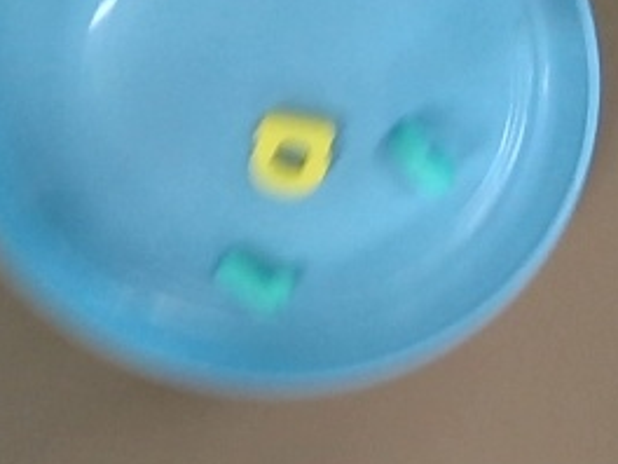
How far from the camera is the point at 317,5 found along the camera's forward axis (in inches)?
10.73

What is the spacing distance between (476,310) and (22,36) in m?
0.17

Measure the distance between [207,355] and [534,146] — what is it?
132 mm

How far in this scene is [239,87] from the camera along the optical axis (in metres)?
0.28

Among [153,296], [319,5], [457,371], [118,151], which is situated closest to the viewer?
[319,5]

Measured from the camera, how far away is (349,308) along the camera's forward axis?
1.042 feet

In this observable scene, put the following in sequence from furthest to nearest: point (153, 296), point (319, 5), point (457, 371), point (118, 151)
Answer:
point (457, 371)
point (153, 296)
point (118, 151)
point (319, 5)

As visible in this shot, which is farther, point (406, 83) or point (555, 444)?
point (555, 444)

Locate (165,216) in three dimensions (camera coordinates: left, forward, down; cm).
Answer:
(4.8, 30.4, -0.5)

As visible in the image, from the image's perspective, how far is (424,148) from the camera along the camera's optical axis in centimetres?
29.0

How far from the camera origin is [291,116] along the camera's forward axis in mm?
289

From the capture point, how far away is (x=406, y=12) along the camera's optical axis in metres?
0.27

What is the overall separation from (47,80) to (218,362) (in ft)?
0.37

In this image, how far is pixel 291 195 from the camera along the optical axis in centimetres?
30.2

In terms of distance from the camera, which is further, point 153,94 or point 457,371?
point 457,371

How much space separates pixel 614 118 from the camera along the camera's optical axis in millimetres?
295

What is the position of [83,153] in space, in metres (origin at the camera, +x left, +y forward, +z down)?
(0.073, 0.292, -0.025)

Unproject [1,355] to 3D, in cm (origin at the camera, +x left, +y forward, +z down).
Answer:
(11.7, 34.1, 4.7)

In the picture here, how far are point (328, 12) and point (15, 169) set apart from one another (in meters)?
0.11

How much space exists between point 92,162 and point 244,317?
0.07m

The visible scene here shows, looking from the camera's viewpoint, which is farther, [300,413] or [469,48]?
[300,413]

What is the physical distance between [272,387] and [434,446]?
80 mm

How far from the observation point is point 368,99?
28.6cm
